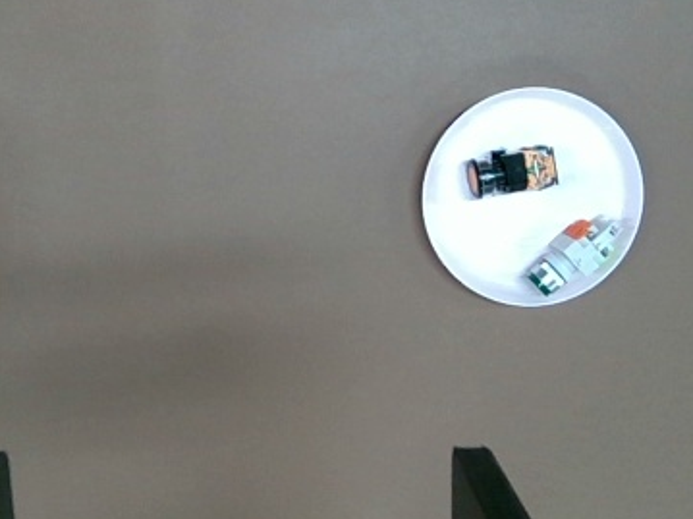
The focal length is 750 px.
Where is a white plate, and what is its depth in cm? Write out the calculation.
Pixel: (489, 238)
Opposite edges: (455, 275), (610, 119)
Size in pixels = √((610 - 455)² + (275 - 119)²) = 220 px
True size ≈ 18.4 cm
Depth = focal length × true size / size in pixels = 750 × 18.4 / 220 = 62.7 cm
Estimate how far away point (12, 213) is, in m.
0.655
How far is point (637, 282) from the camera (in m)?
0.647
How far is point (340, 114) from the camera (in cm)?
64.1
